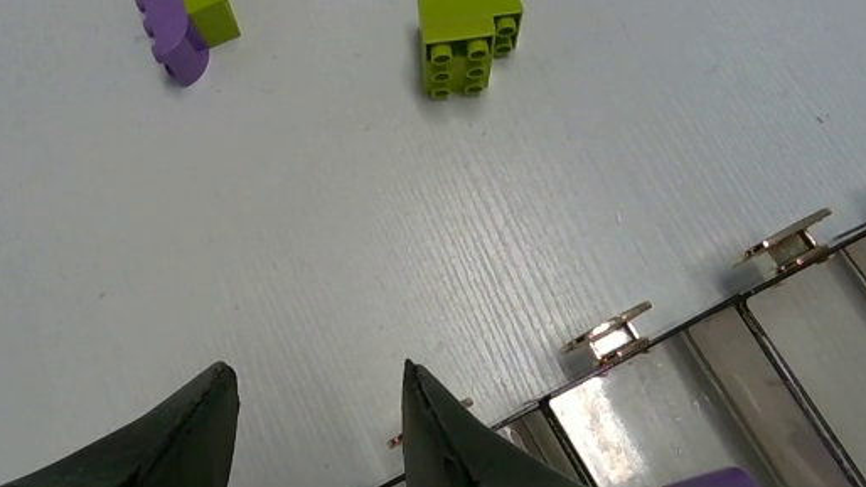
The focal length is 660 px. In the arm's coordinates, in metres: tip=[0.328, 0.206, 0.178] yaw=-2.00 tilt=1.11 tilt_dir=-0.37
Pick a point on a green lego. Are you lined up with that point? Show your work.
Green lego: at (470, 19)
Going straight down, the gripper lands at: (372, 419)
Gap right in the picture ≈ 0.048 m
Gap up in the picture ≈ 0.172 m
Picture right, in the arm's axes = (cos(yaw), sin(yaw)) = (cos(-2.00), sin(-2.00)) = (-0.416, -0.909)
Picture up, in the arm's axes = (-sin(yaw), cos(yaw)) = (0.909, -0.416)
Move = gap right × picture right + gap up × picture up = 0.048 × (-0.416, -0.909) + 0.172 × (0.909, -0.416) = (0.136, -0.115) m
Target = tip + move = (0.328, 0.206) + (0.136, -0.115) = (0.464, 0.091) m
Distance to move = √(0.136² + (-0.115)²) = 0.178 m
Lined up (within 0.02 m)? 0.178 ≥ 0.02, so no
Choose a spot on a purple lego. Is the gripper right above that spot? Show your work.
Purple lego: at (179, 48)
Going straight down, the gripper lands at: (372, 419)
Gap right in the picture ≈ -0.094 m
Gap up in the picture ≈ 0.180 m
Picture right, in the arm's axes = (cos(yaw), sin(yaw)) = (cos(-2.00), sin(-2.00)) = (-0.416, -0.909)
Picture up, in the arm's axes = (-sin(yaw), cos(yaw)) = (0.909, -0.416)
Move = gap right × picture right + gap up × picture up = -0.094 × (-0.416, -0.909) + 0.180 × (0.909, -0.416) = (0.203, 0.011) m
Target = tip + move = (0.328, 0.206) + (0.203, 0.011) = (0.531, 0.217) m
Distance to move = √(0.203² + 0.011²) = 0.203 m
Lined up (within 0.02 m)? 0.203 ≥ 0.02, so no
